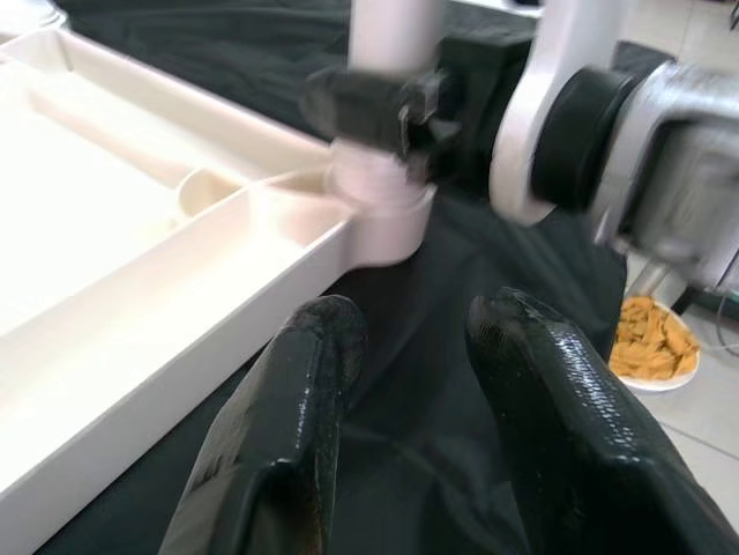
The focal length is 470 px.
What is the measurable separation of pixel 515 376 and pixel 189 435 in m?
0.146

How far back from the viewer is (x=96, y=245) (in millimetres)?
229

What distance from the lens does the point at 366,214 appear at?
22.7 cm

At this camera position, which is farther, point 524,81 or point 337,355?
point 524,81

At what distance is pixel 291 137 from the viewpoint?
10.43 inches

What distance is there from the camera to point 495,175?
15.1 centimetres

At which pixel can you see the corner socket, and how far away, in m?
(377, 213), 0.227 m

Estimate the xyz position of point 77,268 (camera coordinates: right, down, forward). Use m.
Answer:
(-0.140, -0.001, 0.217)

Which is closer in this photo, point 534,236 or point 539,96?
point 539,96

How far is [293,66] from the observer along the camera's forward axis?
0.422m

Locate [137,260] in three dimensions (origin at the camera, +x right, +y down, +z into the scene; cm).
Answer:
(-10.2, -0.5, 19.7)

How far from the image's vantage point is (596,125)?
0.131m

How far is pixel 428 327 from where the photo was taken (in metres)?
0.229

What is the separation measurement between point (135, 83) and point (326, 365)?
326mm

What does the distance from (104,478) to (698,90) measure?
21.6cm

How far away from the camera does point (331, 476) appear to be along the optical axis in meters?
0.069

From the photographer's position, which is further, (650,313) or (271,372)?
(650,313)

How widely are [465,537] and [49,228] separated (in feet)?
0.802
